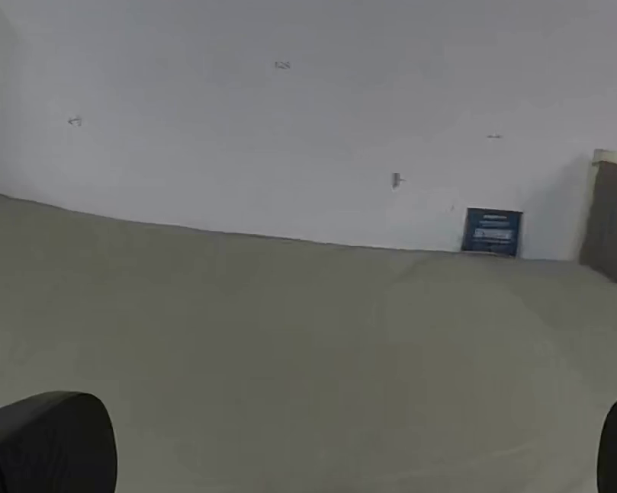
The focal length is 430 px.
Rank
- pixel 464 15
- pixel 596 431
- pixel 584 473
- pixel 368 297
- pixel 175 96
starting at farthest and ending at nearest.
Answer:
pixel 175 96, pixel 464 15, pixel 368 297, pixel 596 431, pixel 584 473

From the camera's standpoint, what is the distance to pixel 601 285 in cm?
88.9

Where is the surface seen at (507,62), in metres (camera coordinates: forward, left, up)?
(1.058, -0.559, 0.515)

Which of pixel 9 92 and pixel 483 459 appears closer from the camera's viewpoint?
pixel 483 459

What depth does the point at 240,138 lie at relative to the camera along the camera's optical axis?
1.176m

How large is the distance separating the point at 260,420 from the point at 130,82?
1036 mm

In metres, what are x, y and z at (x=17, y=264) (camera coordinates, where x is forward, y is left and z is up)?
(0.816, 0.631, -0.057)

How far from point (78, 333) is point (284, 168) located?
0.736m

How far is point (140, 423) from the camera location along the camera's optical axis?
1.554ft

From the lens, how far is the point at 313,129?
115.7 cm

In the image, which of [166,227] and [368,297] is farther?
[166,227]

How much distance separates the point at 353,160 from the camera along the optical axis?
3.861ft

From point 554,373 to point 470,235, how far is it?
0.682 metres

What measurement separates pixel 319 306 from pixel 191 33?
0.829 metres

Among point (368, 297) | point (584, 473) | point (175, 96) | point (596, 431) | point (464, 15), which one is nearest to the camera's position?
point (584, 473)

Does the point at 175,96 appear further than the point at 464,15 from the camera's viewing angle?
Yes

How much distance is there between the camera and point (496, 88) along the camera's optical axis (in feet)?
3.560

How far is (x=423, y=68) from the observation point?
1.084 meters

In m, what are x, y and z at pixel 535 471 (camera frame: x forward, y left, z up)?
(0.414, -0.247, -0.268)

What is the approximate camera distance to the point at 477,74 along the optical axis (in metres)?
1.077

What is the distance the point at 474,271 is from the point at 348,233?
37.9cm

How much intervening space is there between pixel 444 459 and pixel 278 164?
91.3 cm

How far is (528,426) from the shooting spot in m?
0.488
